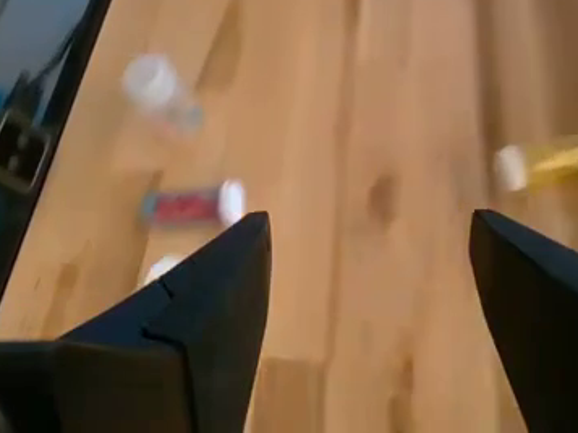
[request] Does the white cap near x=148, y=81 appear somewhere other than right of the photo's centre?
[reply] yes
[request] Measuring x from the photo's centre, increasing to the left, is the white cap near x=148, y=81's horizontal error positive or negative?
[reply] positive
